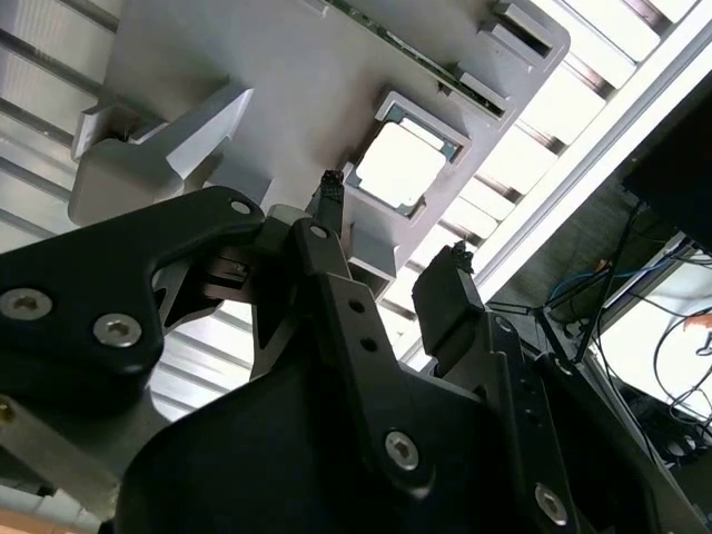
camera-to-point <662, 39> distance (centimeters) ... 24.2
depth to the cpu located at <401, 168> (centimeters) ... 26.0
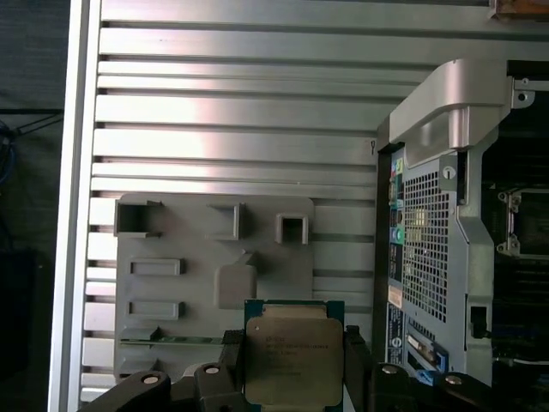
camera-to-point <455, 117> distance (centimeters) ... 22.5
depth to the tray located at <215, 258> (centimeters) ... 37.8
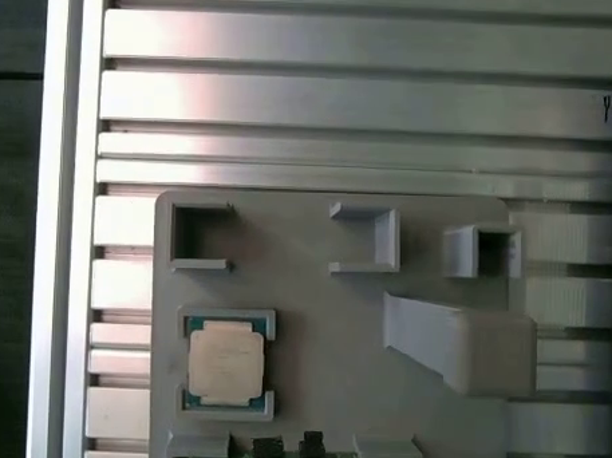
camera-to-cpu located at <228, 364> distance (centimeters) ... 30.1
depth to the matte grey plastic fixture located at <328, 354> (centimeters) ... 32.2
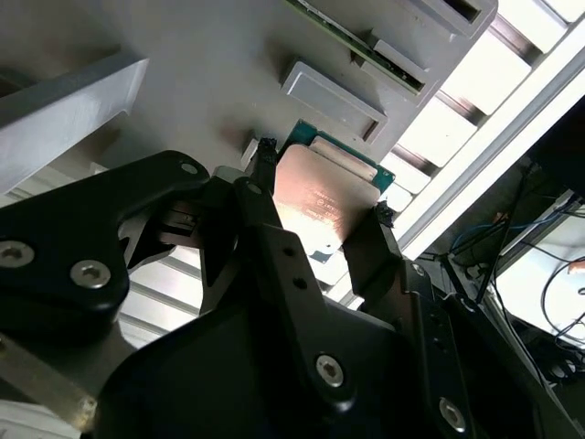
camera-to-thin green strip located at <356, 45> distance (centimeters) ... 16.5
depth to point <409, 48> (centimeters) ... 18.4
